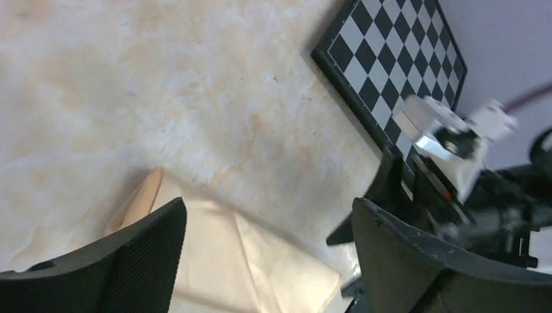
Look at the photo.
Going by depth from the camera, is the checkerboard seen at [386, 53] the nearer one relative to the napkin seen at [246, 261]?
Answer:
no
How far does pixel [101, 5] lie from the point of view of this shot? Use cm.
Answer:
24.8
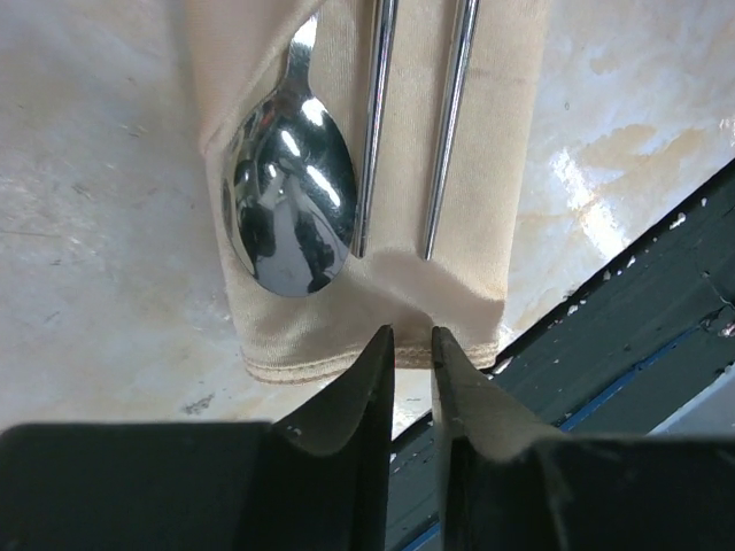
Going by depth from the camera, is the spoon seen at [288, 201] the nearer one relative to the napkin seen at [470, 247]?
Answer:
yes
How far does pixel [200, 321] lie from the point of view of this shot? Use cm.
Answer:
15.8
